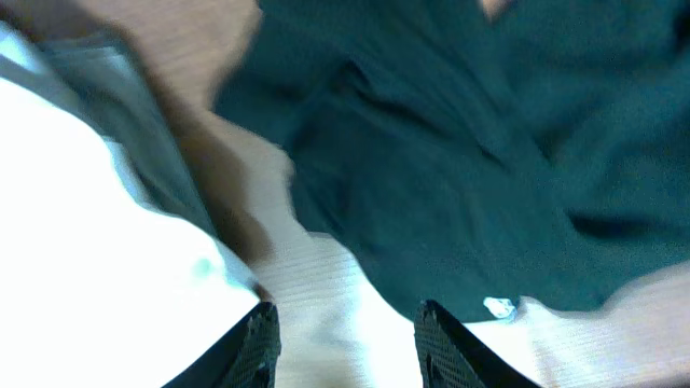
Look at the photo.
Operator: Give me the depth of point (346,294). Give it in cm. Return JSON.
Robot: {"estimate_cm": 33.5}
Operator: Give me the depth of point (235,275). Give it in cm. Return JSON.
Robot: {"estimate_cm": 27.1}
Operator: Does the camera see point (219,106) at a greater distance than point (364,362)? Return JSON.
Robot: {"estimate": false}
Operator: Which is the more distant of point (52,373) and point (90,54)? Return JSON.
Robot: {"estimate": "point (52,373)"}
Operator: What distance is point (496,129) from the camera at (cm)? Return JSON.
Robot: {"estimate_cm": 27.3}
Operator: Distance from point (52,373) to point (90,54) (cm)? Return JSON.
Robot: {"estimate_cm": 33.2}
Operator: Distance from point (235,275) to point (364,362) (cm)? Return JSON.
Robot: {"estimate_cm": 17.6}
